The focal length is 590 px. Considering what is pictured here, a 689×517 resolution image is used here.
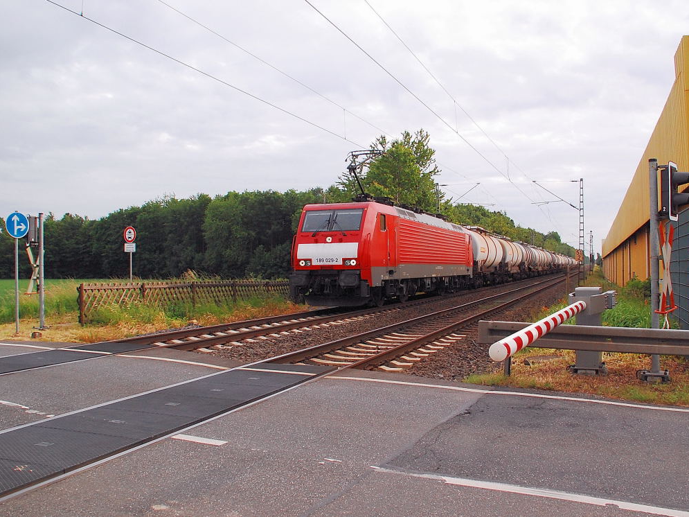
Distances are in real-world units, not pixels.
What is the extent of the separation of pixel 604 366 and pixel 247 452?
16.8ft

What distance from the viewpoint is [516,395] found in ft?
21.0

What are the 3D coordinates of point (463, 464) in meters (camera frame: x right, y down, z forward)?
(0.85, 1.47, 4.20)

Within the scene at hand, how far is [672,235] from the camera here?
8.03 metres

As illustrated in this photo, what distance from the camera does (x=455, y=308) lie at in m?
18.0

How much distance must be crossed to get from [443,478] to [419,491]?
0.30m

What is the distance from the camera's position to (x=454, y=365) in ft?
29.3

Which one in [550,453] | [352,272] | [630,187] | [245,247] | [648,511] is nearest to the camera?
[648,511]

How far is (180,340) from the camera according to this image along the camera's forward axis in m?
11.3

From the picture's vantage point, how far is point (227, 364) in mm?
8673

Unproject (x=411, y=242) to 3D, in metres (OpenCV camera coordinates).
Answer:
(2.24, -0.54, 19.57)

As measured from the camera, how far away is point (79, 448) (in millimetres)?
4566

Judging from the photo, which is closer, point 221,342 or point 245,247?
point 221,342

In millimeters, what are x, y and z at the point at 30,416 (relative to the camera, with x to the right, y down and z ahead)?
(-3017, 1512, 5624)

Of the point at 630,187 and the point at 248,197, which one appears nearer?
the point at 630,187

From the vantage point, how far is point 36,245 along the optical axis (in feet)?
45.6

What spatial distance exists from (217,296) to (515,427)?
13.4 metres

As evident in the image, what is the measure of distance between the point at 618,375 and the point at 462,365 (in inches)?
87.5

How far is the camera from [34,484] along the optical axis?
151 inches

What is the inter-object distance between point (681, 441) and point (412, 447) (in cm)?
218

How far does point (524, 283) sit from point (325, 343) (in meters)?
33.8

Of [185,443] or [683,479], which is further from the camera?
[185,443]

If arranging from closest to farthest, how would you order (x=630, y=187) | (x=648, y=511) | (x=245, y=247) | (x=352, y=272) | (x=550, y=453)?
(x=648, y=511) → (x=550, y=453) → (x=352, y=272) → (x=630, y=187) → (x=245, y=247)
